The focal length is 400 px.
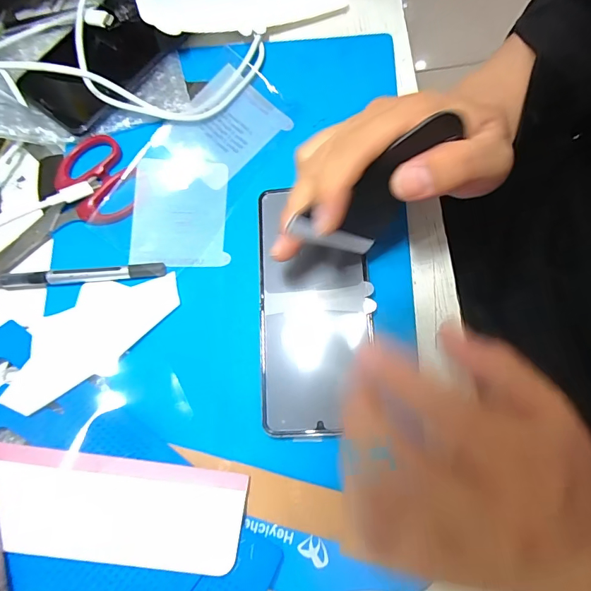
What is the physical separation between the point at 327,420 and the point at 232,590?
0.333 feet

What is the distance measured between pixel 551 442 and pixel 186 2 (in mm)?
403

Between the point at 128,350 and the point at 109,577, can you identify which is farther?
the point at 128,350

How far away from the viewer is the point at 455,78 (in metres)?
1.247

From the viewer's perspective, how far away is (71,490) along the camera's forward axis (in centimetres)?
22.5

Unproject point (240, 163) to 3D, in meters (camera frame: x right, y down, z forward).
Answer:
(-0.041, -0.097, 0.302)

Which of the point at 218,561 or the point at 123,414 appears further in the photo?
the point at 123,414

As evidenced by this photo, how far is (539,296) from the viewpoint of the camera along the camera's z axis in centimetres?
33.0

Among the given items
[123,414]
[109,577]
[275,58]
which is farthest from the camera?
[275,58]

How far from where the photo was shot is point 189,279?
0.910ft

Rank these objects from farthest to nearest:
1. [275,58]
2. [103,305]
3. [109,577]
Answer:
1. [275,58]
2. [103,305]
3. [109,577]

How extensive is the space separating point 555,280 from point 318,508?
0.250 metres

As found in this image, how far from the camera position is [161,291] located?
0.911 feet

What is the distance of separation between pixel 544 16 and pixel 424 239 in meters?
0.173

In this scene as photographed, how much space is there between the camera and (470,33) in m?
1.151

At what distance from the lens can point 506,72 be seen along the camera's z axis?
0.832 ft

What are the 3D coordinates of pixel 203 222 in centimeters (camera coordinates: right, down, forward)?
(-6.5, -5.2, 29.1)

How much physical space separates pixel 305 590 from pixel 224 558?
0.170 feet

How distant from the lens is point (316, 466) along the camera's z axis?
0.238 metres

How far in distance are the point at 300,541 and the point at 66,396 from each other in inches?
6.52

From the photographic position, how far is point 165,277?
28.0 cm

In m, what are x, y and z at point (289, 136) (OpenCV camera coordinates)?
(-0.005, -0.116, 0.299)

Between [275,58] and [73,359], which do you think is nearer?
[73,359]
